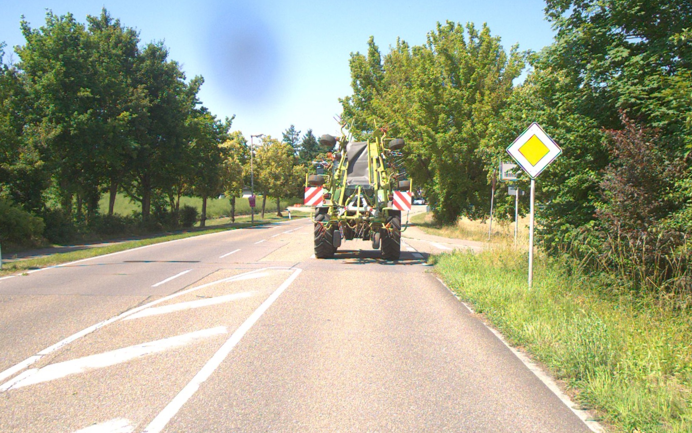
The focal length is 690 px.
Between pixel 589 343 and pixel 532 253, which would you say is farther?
pixel 532 253

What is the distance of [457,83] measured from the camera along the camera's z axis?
44.1 meters

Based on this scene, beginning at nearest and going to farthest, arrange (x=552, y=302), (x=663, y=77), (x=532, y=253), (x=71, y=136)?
(x=552, y=302) < (x=663, y=77) < (x=532, y=253) < (x=71, y=136)

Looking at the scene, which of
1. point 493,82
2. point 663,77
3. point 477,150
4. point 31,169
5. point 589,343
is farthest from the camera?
point 493,82

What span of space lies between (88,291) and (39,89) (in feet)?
71.8

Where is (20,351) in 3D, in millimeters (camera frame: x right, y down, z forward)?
(-3329, 1315, 7205)

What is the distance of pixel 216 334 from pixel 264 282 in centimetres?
493

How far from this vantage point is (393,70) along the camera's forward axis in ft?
157

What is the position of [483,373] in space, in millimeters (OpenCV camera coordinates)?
(1250, 1354, 6256)

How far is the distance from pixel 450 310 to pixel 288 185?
2635 inches

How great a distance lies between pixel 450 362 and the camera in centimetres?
670

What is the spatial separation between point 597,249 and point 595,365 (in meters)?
5.89

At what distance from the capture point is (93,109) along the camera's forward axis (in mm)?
32892

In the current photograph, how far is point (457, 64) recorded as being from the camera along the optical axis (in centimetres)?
4387

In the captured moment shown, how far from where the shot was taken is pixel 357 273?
572 inches

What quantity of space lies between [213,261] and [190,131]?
28.2m

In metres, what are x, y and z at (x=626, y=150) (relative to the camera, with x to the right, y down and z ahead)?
(3.75, -0.84, 9.06)

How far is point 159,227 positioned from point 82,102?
1217cm

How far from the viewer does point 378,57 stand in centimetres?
4747

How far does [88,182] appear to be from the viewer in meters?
36.7

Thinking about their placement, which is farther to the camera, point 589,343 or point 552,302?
point 552,302

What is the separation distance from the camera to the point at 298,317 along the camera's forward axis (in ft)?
29.9
